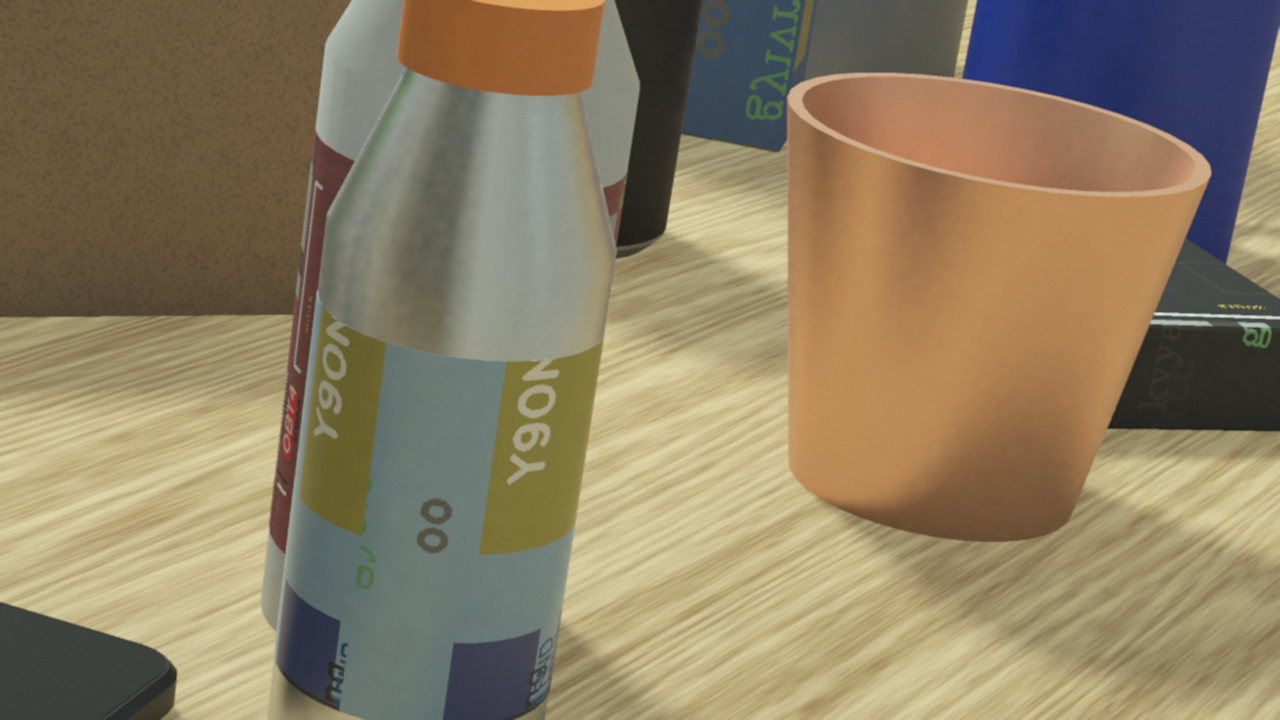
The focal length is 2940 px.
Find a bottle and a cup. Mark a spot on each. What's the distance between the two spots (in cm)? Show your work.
Bottle: at (451, 379), depth ≈ 43.8 cm
Cup: at (968, 294), depth ≈ 58.2 cm
Gap across the image ≈ 9.4 cm
Depth gap = 58.2 - 43.8 = 14.4 cm
Distance = sqrt(gap across the image^2 + depth gap^2) = sqrt(9.4^2 + 14.4^2) = 17.2 cm
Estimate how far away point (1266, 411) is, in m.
0.703
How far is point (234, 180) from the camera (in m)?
0.661
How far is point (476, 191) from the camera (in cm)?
43.4
